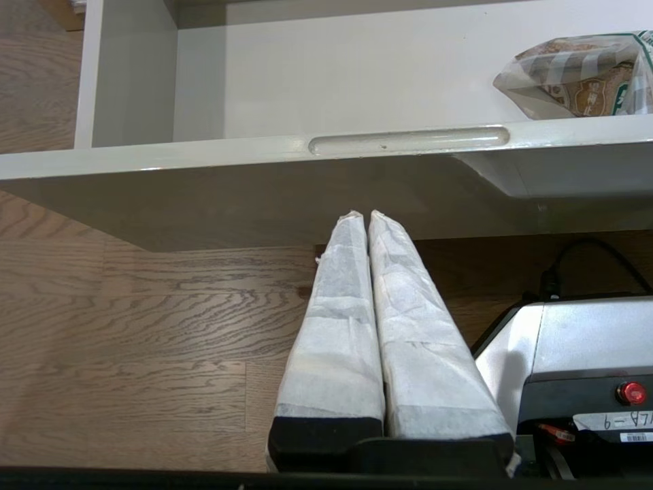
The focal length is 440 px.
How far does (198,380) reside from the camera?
825 millimetres

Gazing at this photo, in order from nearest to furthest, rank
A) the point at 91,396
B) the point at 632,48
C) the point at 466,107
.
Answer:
the point at 632,48, the point at 466,107, the point at 91,396

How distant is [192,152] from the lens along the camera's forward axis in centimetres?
27.6

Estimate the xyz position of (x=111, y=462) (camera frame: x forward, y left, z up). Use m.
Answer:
(0.809, 0.402, -0.406)

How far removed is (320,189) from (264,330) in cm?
56.5

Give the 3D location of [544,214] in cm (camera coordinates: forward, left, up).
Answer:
(39.0, -19.3, 2.7)

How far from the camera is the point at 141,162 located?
0.28 metres

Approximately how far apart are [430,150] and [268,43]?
1.140ft

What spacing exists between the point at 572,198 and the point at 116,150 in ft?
1.11

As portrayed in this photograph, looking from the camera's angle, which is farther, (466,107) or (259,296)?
(259,296)

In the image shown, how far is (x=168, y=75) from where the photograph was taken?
1.653 feet

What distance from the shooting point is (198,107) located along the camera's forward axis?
51.8cm

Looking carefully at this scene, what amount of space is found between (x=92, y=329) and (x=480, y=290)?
0.76 metres

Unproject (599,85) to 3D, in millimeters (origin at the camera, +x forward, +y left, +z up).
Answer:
(412, -256, 150)

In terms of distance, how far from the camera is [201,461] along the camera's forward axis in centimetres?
79.3

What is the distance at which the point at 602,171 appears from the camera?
29.8 centimetres

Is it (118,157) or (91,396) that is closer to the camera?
(118,157)

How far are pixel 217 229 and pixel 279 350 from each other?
45.9 centimetres

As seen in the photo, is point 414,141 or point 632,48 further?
point 632,48

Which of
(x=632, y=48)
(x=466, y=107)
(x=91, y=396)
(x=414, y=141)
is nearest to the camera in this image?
(x=414, y=141)

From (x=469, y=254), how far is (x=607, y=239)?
0.26 metres

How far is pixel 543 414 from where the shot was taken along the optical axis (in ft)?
1.81

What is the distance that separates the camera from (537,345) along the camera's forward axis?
56.5 cm
